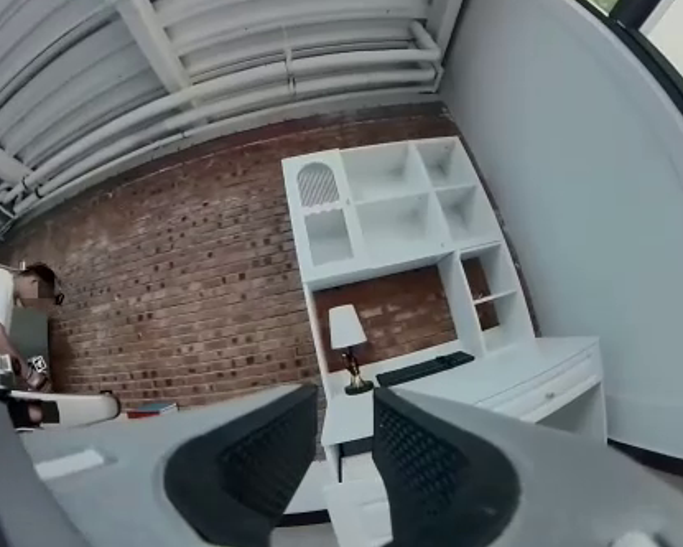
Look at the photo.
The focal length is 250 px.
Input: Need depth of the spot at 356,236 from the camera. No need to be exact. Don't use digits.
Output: one hundred nine centimetres
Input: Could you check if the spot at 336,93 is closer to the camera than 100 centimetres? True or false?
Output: false
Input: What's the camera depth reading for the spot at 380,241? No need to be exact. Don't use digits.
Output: one hundred thirty-four centimetres
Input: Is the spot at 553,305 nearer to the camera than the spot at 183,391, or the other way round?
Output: the spot at 553,305
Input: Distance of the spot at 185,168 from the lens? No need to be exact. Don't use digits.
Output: one hundred fifty-six centimetres
